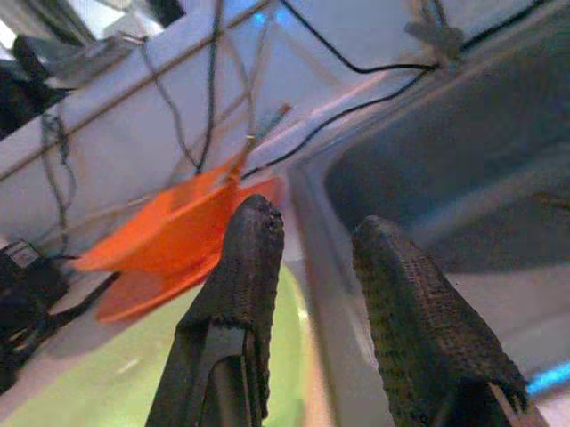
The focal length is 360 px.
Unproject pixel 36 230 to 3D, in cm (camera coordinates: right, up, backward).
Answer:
(-41.6, -1.9, -59.2)

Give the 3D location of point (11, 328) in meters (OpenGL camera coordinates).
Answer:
(-0.362, -0.143, -0.469)

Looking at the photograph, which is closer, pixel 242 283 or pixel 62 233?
pixel 242 283

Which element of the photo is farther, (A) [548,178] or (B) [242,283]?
(A) [548,178]

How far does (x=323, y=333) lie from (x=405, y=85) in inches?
17.45

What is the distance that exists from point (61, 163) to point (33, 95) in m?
0.103

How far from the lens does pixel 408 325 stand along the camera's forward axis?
0.066 m

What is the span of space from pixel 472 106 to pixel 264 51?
0.286 metres

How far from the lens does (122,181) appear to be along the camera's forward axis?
0.563 metres

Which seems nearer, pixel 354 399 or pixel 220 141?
pixel 354 399

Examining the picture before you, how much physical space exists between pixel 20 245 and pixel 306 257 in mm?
514

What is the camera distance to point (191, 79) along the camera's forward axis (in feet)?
1.662

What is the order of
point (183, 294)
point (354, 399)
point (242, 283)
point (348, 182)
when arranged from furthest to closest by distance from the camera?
point (348, 182)
point (183, 294)
point (354, 399)
point (242, 283)

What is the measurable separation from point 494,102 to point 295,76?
10.53 inches

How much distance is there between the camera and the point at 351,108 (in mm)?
533

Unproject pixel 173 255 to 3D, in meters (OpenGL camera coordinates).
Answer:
(-0.106, -0.034, -0.333)

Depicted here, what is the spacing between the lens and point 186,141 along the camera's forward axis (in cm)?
53.9

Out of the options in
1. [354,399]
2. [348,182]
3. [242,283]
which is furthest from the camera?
[348,182]

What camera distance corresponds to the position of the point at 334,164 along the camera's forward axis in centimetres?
44.1

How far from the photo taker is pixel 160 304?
1.015ft

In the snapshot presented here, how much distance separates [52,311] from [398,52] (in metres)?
0.635

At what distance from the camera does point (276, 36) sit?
494 mm

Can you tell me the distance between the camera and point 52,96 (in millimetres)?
508
